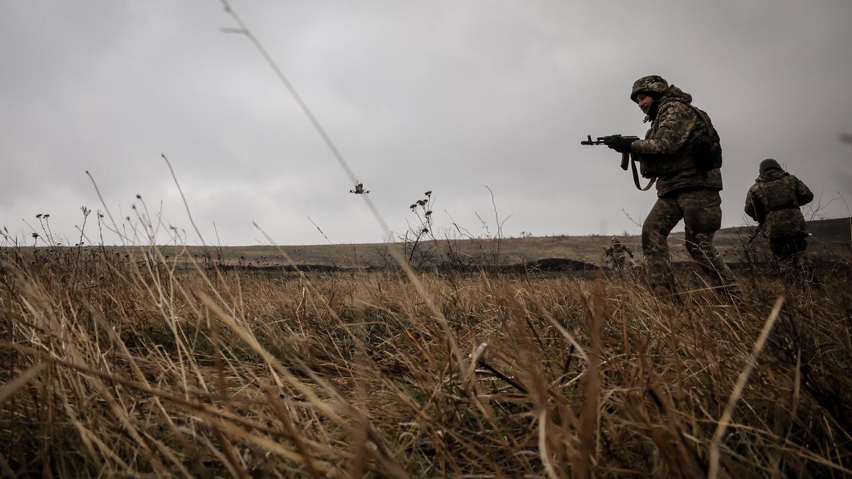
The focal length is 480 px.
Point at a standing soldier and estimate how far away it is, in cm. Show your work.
Pixel: (678, 180)
Edges: (659, 76), (714, 284)
Apparent span = sqrt((714 - 659)^2 + (284 - 76)^2) = 215 px
True span ≈ 165.7 cm
Distance from the camera = focal length * true span / apparent span = 480 * 165.7 / 215 = 369.9 cm
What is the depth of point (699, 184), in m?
3.619
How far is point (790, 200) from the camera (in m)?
5.289
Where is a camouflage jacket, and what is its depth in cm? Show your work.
Pixel: (675, 145)
Edges: (669, 87), (682, 188)
Apparent span = sqrt((682 - 669)^2 + (188 - 87)^2) = 102 px
True span ≈ 79.4 cm
Distance from the camera = focal length * true span / apparent span = 480 * 79.4 / 102 = 373.6 cm
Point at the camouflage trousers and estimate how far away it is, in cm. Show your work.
Pixel: (696, 237)
Edges: (675, 292), (688, 189)
Apparent span = sqrt((688 - 675)^2 + (292 - 189)^2) = 104 px
True span ≈ 78.3 cm
Distance from the camera = focal length * true span / apparent span = 480 * 78.3 / 104 = 361.4 cm
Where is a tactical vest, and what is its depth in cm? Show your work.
Pixel: (687, 152)
Edges: (641, 173), (718, 134)
Apparent span = sqrt((718 - 641)^2 + (173 - 134)^2) = 86 px
True span ≈ 66.3 cm
Distance from the camera = focal length * true span / apparent span = 480 * 66.3 / 86 = 370.0 cm
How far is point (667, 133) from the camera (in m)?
3.697
